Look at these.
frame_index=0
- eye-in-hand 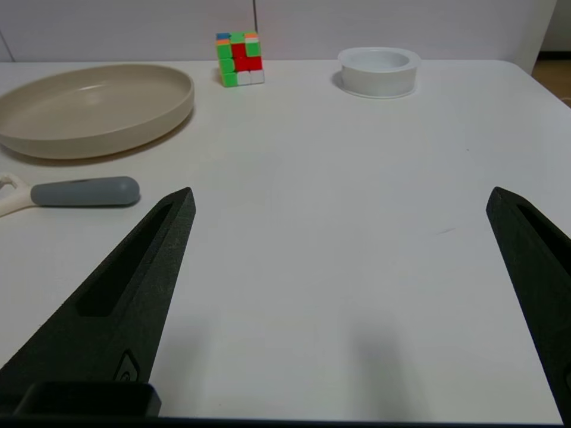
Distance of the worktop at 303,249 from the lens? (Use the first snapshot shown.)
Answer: 27.5cm
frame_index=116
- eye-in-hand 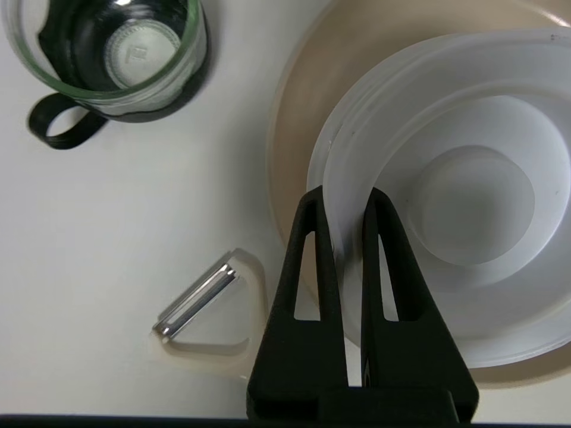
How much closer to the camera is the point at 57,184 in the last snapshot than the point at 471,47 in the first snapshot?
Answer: 35.1cm
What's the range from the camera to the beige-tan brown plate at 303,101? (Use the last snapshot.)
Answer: 21.1cm
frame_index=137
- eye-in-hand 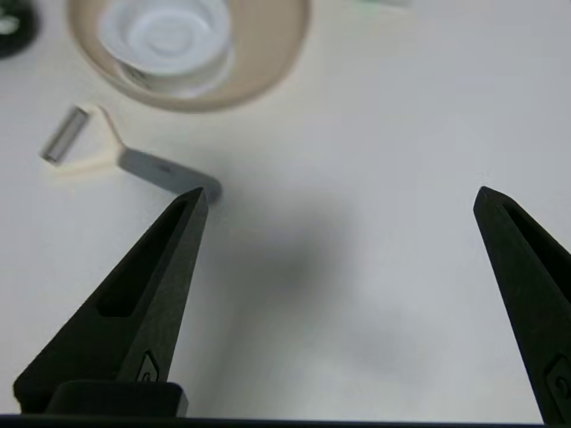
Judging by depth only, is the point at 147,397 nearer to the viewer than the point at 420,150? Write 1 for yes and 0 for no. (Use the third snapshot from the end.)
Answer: 1
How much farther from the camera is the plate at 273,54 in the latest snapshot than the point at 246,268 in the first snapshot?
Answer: 10.8cm
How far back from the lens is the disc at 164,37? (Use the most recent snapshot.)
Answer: 35.9cm
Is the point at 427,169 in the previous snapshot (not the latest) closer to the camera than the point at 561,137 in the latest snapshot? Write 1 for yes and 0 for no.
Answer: 1
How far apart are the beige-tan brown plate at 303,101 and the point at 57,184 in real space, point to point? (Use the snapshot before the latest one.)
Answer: 14.1cm
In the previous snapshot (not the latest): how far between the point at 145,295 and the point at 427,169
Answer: 16.2cm
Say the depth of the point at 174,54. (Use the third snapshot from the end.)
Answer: 62.2cm
